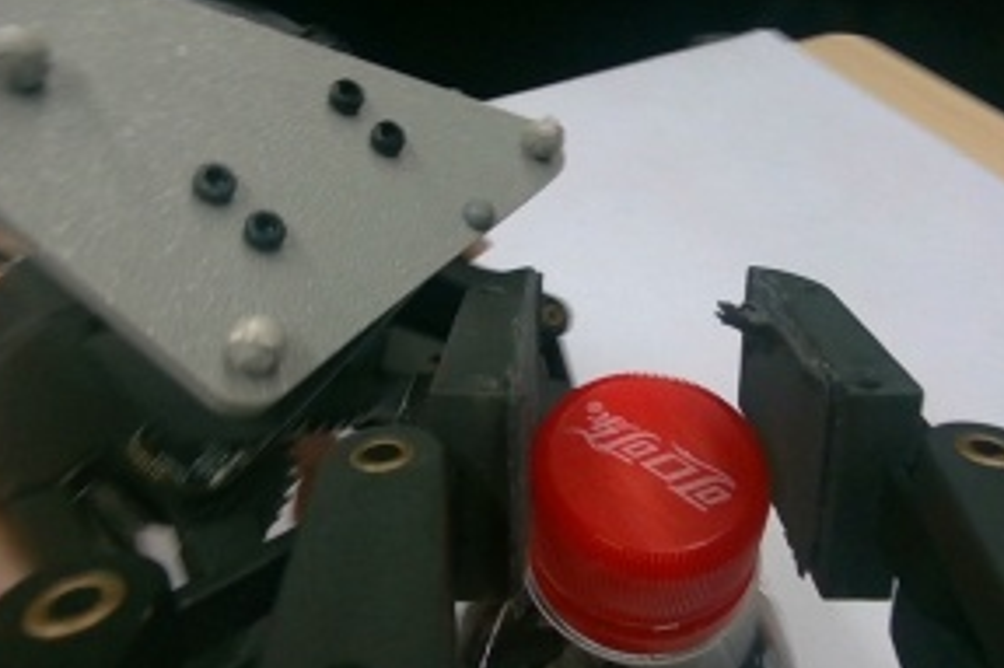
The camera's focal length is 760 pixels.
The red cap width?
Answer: Approximately 0.029 meters.
